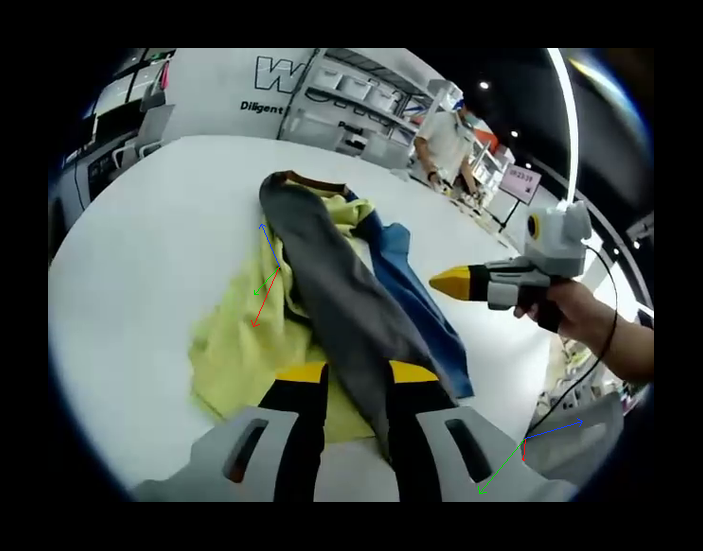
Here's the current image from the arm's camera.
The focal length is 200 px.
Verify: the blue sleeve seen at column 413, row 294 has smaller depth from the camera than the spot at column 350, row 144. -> Yes.
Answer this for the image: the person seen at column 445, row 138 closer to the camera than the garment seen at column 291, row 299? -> No.
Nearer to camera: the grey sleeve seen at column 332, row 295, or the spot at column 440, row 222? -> The grey sleeve seen at column 332, row 295.
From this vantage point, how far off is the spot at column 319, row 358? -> 0.135 m.
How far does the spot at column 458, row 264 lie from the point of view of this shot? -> 0.393 m.
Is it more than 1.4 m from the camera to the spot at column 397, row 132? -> Yes.
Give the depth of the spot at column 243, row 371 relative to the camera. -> 0.102 m.
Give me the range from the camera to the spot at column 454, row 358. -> 0.186 m.
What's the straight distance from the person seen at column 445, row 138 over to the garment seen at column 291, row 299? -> 1.525 m.
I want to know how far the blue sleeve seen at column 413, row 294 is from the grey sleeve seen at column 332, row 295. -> 0.108 m.
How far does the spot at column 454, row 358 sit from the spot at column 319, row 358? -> 0.147 m.
